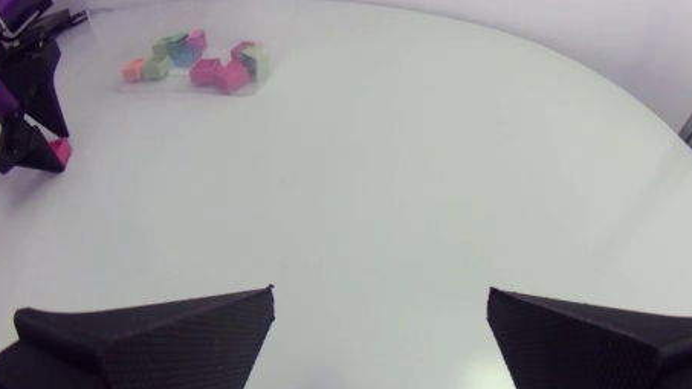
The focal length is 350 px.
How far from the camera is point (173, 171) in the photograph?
11.93 inches

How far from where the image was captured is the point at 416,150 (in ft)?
1.08

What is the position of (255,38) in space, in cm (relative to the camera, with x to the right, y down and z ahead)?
(-9.8, -16.4, 33.3)

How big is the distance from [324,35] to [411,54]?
0.14 m

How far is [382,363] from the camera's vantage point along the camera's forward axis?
0.20 metres

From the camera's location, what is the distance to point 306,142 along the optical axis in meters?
0.33

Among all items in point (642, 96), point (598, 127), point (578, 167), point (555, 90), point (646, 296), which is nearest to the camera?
point (646, 296)

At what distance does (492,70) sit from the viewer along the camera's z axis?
465mm

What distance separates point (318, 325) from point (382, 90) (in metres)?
0.29

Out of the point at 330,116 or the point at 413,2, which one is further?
the point at 413,2

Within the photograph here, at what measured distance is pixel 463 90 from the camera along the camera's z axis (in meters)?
0.42

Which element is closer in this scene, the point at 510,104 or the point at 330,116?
the point at 330,116

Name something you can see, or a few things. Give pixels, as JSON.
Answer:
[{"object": "brick", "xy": [60, 151]}]

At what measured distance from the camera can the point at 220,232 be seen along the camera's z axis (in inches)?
10.24

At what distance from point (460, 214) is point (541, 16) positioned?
0.58 metres

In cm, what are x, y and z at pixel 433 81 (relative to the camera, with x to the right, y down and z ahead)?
(11.0, -14.8, 42.6)

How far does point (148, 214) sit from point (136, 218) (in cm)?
1.3

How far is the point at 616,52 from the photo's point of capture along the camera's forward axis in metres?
0.56
